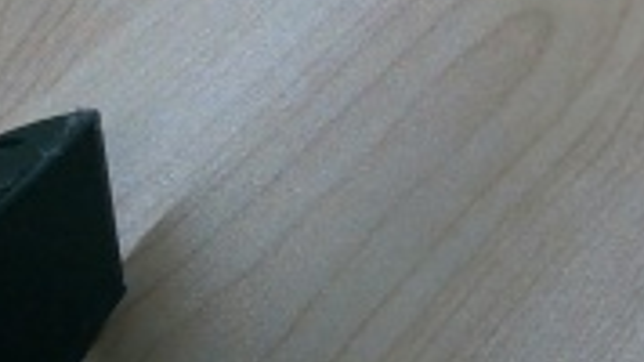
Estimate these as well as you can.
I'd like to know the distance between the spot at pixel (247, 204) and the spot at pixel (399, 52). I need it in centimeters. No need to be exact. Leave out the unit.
3
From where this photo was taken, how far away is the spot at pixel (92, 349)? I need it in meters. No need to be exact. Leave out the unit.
0.10
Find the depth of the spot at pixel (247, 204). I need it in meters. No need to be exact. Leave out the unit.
0.10
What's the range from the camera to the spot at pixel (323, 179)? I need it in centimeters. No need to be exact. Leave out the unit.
10
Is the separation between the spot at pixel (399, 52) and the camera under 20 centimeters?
Yes
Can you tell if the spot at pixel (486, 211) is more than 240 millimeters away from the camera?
No
